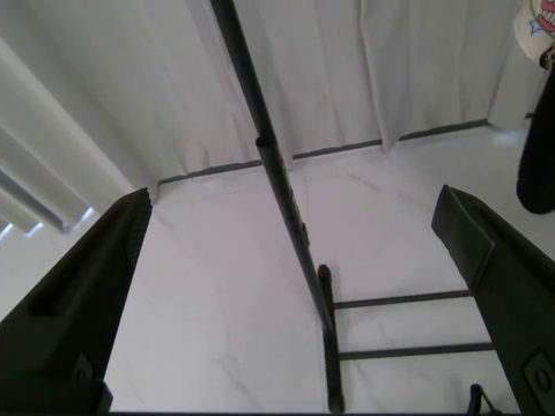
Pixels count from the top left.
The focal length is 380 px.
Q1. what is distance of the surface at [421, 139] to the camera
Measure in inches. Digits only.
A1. 55.5

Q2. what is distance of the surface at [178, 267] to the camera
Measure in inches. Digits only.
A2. 51.7

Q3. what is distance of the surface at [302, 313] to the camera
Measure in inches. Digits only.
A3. 44.1

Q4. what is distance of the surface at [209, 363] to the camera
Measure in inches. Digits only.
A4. 43.0

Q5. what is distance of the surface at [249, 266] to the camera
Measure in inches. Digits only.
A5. 49.4

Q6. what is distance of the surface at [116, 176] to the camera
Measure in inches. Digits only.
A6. 54.0

